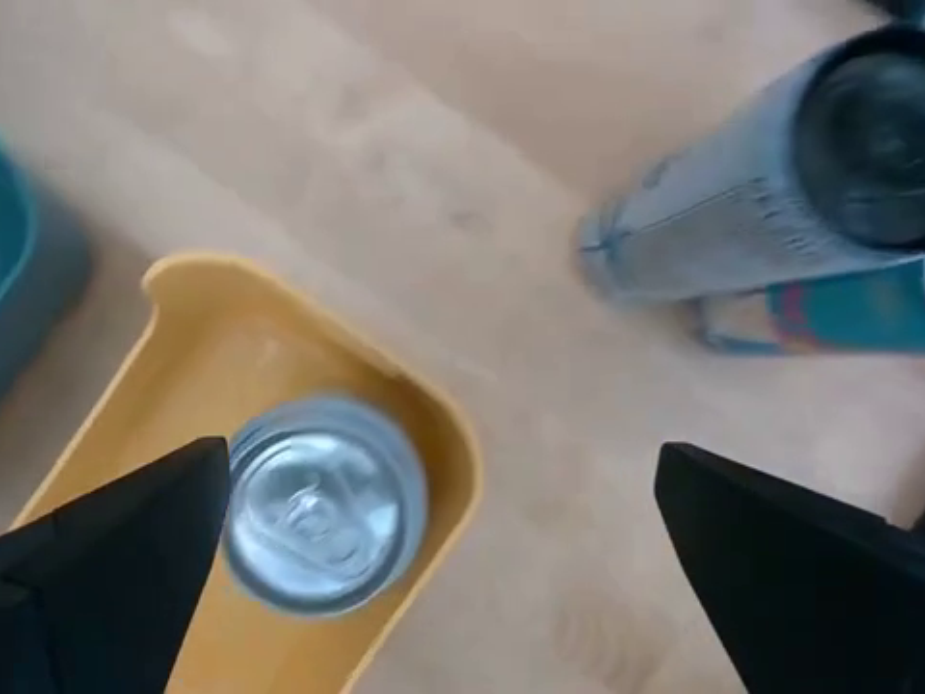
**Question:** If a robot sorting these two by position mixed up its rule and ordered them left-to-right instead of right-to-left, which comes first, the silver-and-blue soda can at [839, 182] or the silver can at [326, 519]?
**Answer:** the silver can

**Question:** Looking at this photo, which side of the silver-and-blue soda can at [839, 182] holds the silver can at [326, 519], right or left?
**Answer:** left

